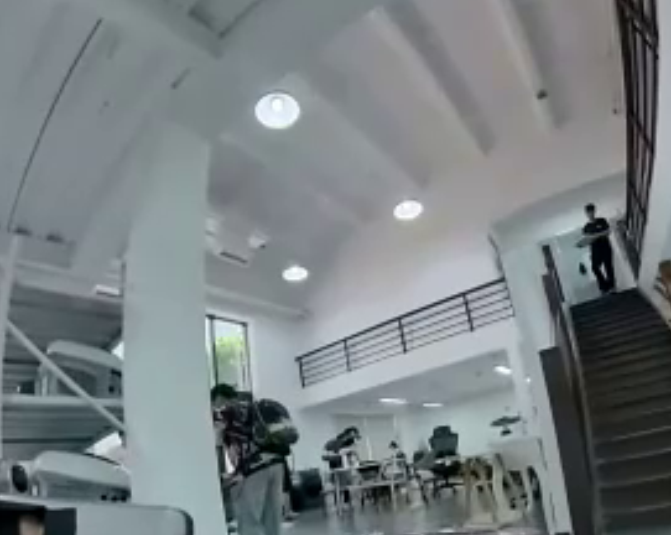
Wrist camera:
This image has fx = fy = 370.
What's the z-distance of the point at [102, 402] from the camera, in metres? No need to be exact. 1.26
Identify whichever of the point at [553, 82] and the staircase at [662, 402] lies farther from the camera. point at [553, 82]
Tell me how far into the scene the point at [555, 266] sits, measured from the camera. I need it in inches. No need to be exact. 244
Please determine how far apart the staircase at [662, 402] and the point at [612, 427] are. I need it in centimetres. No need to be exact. 53
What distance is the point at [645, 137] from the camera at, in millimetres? 3095
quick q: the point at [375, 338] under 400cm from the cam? no
